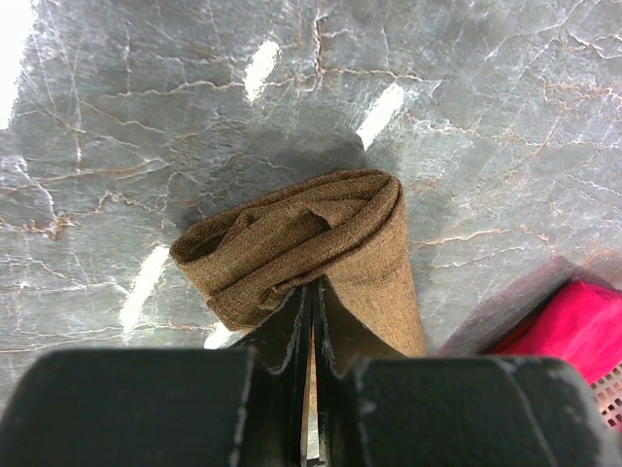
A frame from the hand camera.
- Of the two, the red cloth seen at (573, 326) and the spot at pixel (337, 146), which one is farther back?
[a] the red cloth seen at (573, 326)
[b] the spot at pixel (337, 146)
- [a] the red cloth seen at (573, 326)
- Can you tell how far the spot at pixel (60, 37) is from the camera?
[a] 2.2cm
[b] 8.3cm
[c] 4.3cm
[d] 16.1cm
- [b] 8.3cm
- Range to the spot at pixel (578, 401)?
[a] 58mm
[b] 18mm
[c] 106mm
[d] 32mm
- [d] 32mm
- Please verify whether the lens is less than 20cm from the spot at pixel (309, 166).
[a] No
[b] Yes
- [b] Yes
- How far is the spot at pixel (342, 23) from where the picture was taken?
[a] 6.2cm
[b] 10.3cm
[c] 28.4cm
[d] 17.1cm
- [b] 10.3cm
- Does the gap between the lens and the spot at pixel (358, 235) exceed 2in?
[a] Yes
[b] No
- [a] Yes
